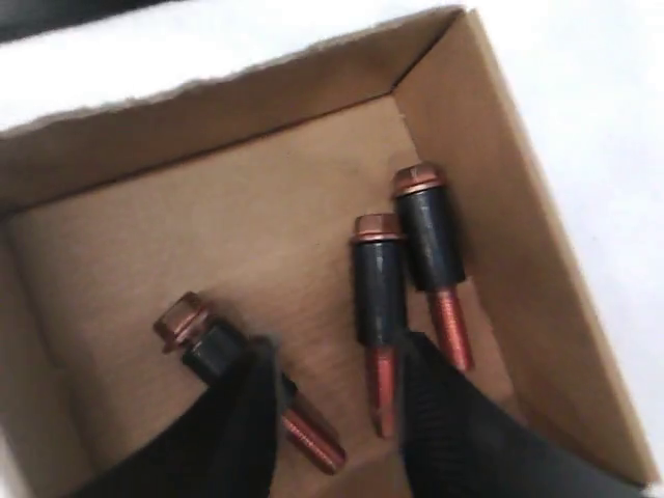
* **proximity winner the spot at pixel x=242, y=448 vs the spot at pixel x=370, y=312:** The spot at pixel x=242, y=448
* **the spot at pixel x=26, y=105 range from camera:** 17.7 cm
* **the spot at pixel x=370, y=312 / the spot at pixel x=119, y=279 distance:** 8.5 cm
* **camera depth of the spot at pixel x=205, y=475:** 6.6 cm
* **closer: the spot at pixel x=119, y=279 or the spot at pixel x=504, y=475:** The spot at pixel x=504, y=475
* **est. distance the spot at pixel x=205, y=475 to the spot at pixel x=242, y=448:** 1.2 cm
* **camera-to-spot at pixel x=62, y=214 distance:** 17.1 cm
